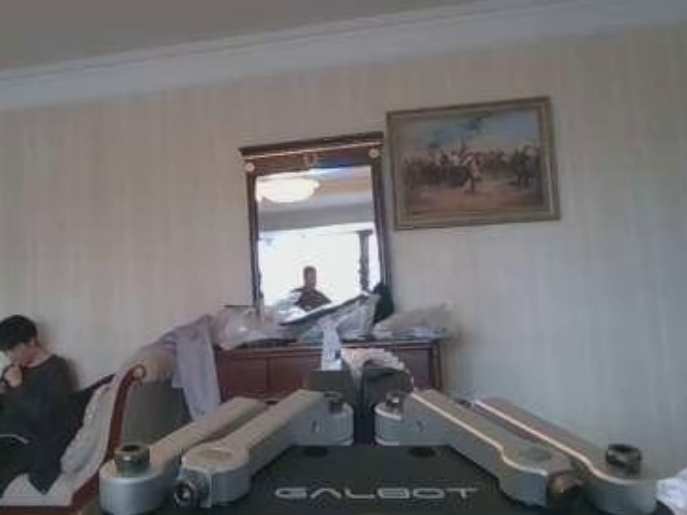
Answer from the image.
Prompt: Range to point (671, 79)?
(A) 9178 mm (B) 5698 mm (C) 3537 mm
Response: (C) 3537 mm

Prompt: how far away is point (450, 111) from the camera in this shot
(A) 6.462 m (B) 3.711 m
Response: (B) 3.711 m

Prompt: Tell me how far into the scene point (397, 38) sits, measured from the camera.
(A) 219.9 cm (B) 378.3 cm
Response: (B) 378.3 cm

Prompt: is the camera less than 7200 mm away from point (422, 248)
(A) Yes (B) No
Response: (A) Yes

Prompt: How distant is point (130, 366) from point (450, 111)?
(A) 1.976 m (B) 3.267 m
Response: (A) 1.976 m

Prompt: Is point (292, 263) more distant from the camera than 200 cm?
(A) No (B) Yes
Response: (B) Yes

